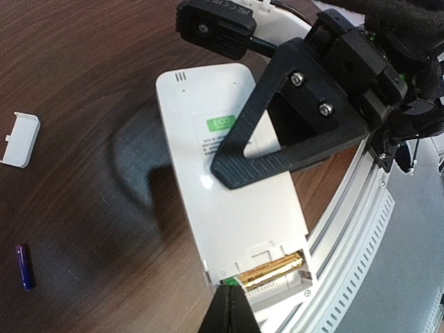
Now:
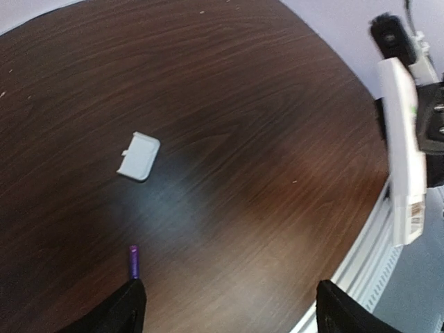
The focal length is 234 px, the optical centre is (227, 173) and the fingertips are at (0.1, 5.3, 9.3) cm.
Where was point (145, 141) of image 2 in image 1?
[27, 121]
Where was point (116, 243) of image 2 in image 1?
[4, 247]
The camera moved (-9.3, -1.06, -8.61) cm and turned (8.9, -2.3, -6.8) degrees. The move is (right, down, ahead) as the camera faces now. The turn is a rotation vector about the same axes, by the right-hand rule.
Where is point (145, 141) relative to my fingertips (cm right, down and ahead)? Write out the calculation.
Match in image 1: (27, 121)
Lens distortion: too large to triangulate
Depth ≈ 28.0 cm
Right of the camera ≈ -10.4 cm
Down from the camera ≈ -4.1 cm
Offset = (right, down, depth) - fingertips = (-10.4, -4.1, 28.0) - (0.1, 5.3, 9.3) = (-10.5, -9.4, 18.7) cm
Between the fingers? no
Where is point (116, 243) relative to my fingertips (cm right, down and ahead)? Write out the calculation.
Match in image 1: (4, 247)
Lens distortion: too large to triangulate
Depth ≈ 23.5 cm
Right of the camera ≈ -12.5 cm
Down from the camera ≈ 7.8 cm
Offset = (right, down, depth) - fingertips = (-12.5, 7.8, 23.5) - (0.1, 5.3, 9.3) = (-12.6, 2.5, 14.2) cm
Between the fingers? no
